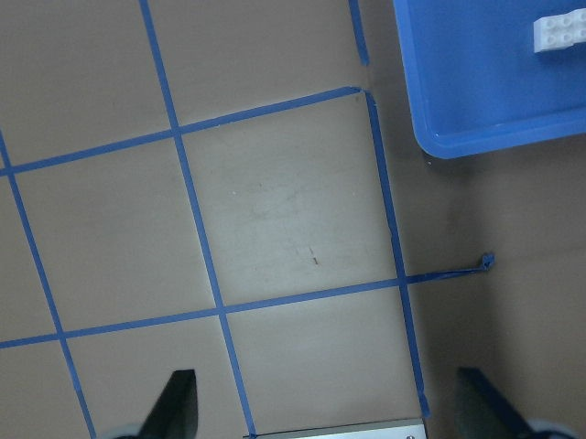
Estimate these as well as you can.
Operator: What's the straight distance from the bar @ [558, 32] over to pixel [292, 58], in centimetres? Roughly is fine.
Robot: 29 cm.
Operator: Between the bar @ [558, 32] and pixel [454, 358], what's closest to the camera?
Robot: The bar @ [558, 32].
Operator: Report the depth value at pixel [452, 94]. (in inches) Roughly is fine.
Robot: 19 in.
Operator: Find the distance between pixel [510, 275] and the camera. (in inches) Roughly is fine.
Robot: 20 in.
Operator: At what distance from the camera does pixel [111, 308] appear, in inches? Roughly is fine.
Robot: 23 in.
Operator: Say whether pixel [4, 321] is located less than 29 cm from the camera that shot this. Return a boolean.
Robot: False
